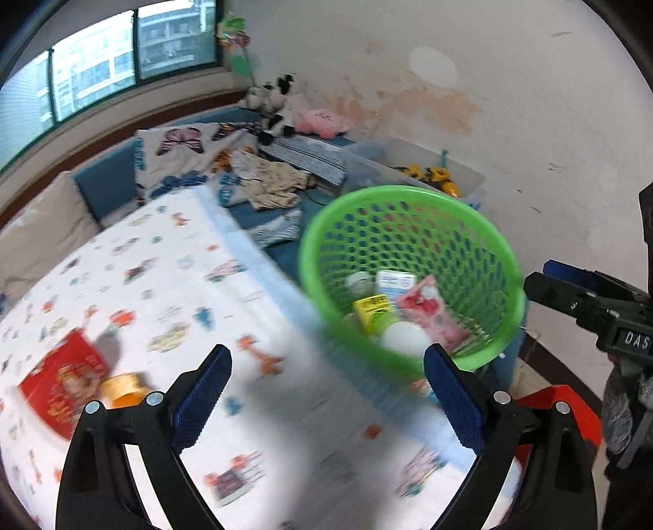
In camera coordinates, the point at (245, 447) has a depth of 6.2 in.
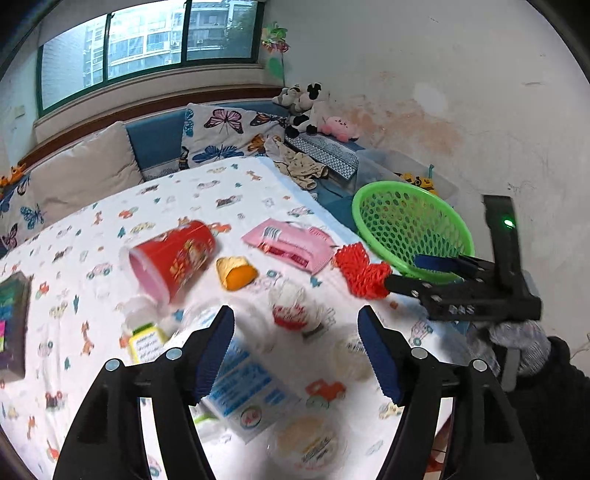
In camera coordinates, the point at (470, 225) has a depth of 31.8 in.
